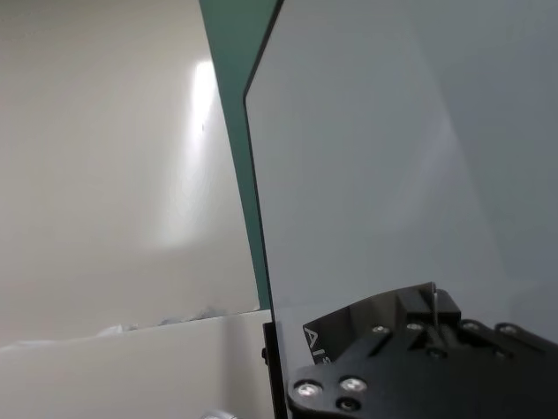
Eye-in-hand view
Operator: Looking at this photo, what's the depth of pixel 240,166? (Unit: feet) Just the number.
Robot: 4.7
Operator: What depth would a depth sensor at the camera report for pixel 202,48? (Unit: feet) Just the number.
Robot: 5.1
Operator: Estimate the true distance between pixel 97,384 and pixel 202,48. (Unit: feet) Just the number.
Robot: 3.2
Operator: How much depth separates pixel 97,384 from pixel 36,337? (Unit: feet) Just the number.
Robot: 0.6
Operator: how far is it pixel 49,359 to pixel 36,337
(Unit: feet) Just the number.
Robot: 0.7
